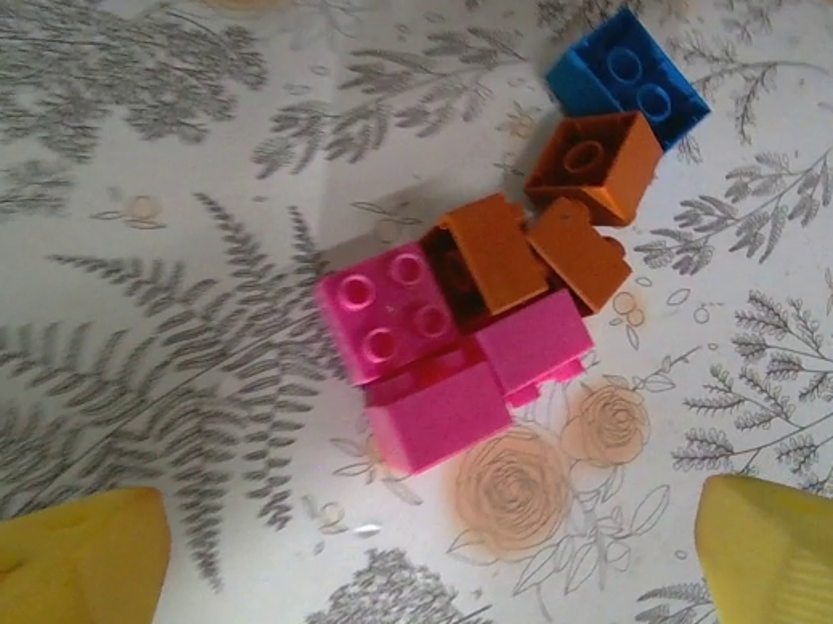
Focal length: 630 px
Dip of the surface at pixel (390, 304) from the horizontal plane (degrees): 2°
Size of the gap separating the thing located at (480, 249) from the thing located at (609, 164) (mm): 18 millimeters
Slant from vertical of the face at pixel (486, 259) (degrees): 89°
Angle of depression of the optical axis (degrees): 72°
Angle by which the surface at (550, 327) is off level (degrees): 1°
